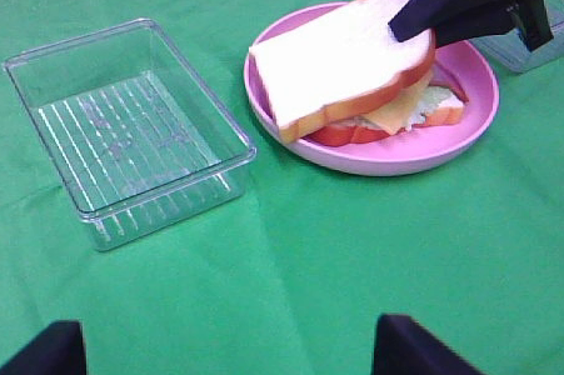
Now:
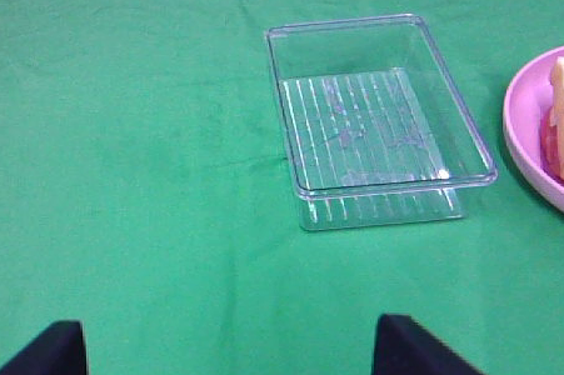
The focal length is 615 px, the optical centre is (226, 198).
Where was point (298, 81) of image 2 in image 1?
[53, 106]
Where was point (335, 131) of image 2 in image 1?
[105, 146]
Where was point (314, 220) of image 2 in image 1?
[107, 239]
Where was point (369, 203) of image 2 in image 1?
[155, 206]
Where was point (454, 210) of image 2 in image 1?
[231, 191]
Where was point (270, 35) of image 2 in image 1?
[9, 66]
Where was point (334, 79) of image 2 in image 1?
[89, 95]
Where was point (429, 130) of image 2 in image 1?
[190, 123]
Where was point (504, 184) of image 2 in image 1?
[265, 154]
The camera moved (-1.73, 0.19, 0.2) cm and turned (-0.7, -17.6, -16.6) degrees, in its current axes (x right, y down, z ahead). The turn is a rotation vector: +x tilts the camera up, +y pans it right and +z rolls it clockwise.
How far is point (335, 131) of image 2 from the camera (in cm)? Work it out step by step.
Same point in image 1: (105, 146)
Lens distortion: small
With the camera's turn undone = (105, 146) rotated by (0.7, 17.6, 16.6) degrees = (314, 134)
Parallax in x = 314 − 335 = -21 px
Pixels from centre = 314 − 226 = 88 px
Depth = (focal length × move right − pixels from centre × move ahead) / parallax = (615 × (-1.73) − 88 × 0.2) / (-21) = (-1063.95 − 17.6) / (-21) = -1081.55 / (-21) = 51.5 cm
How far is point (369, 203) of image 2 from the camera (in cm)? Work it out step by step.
Same point in image 1: (155, 206)
Lens distortion: small
With the camera's turn undone = (155, 206) rotated by (0.7, 17.6, 16.6) degrees = (345, 205)
Parallax in x = 345 − 369 = -24 px
Pixels from centre = 345 − 226 = 119 px
Depth = (focal length × move right − pixels from centre × move ahead) / parallax = (615 × (-1.73) − 119 × 0.2) / (-24) = (-1063.95 − 23.8) / (-24) = -1087.75 / (-24) = 45.3 cm
